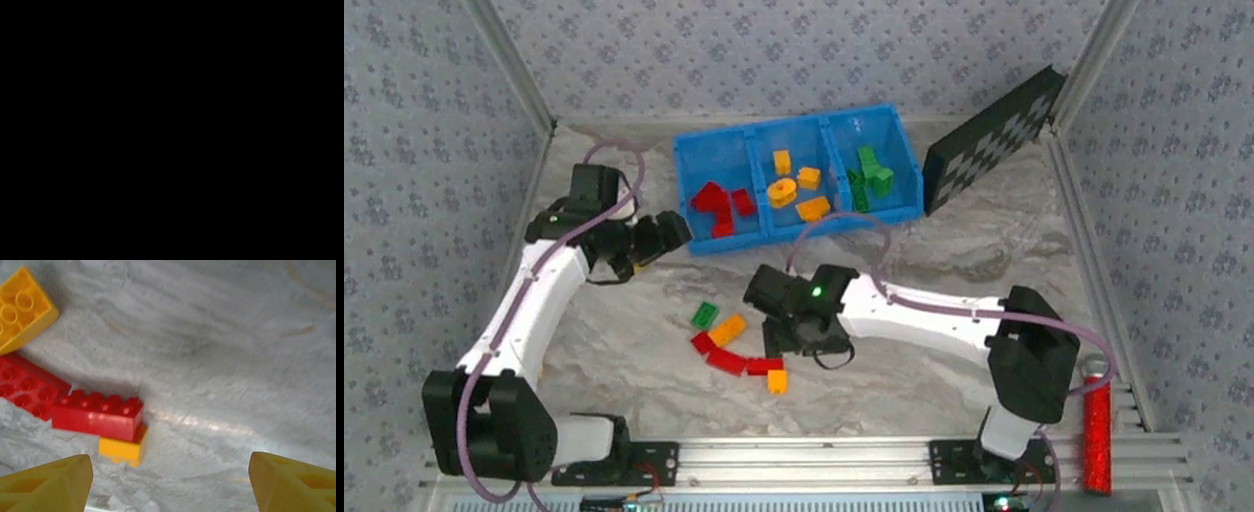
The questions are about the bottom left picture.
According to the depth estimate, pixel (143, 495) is 7.8 in from the camera.
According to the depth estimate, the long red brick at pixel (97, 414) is 5.8 in from the camera.
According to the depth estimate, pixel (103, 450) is 6.1 in from the camera.
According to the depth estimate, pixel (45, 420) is 6.5 in from the camera.
